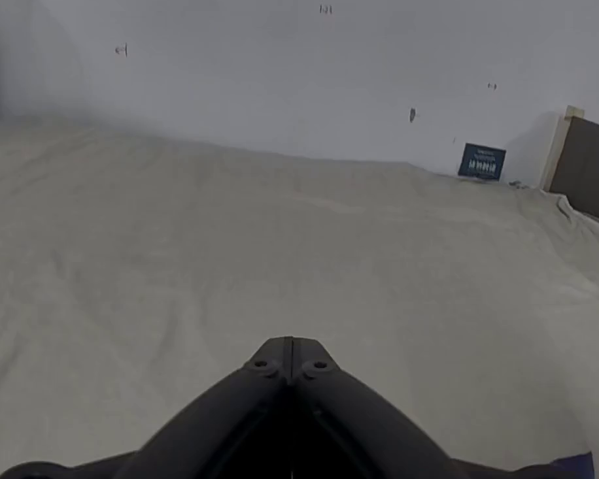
Q: Please tell me the depth of pixel (148, 131) as seen from the camera. No need to be exact.
A: 45 inches
Q: Pixel (118, 254): more than 11 inches from the lens or not? (yes/no)
A: yes
Q: What's the camera's distance to pixel (62, 99)? No need to be exact.
A: 42 inches
Q: Depth comparison between pixel (90, 226) and pixel (441, 183): which is farther?
A: pixel (441, 183)
Q: what is distance of pixel (412, 143) to the camera
No need to be exact.
A: 46 inches
